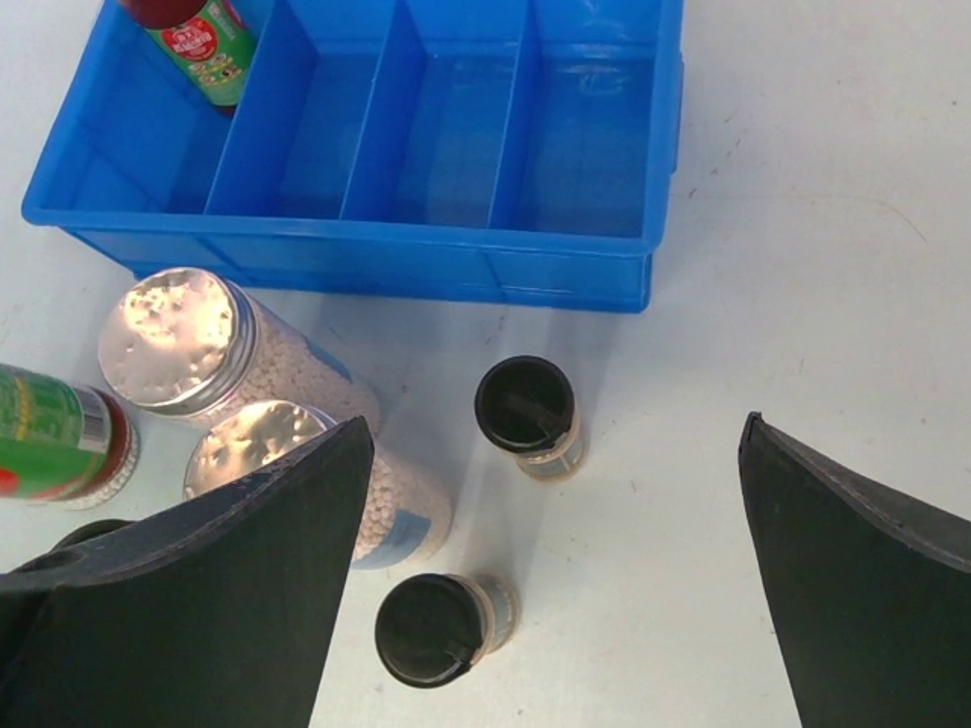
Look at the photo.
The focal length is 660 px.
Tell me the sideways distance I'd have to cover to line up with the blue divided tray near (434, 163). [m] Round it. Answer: Left 0.08 meters.
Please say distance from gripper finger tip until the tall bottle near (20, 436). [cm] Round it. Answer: 31 centimeters.
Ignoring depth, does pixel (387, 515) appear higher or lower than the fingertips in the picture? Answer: Lower.
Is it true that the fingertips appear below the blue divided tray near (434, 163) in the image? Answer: Yes.
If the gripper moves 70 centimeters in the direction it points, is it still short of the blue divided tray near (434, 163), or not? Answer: No.
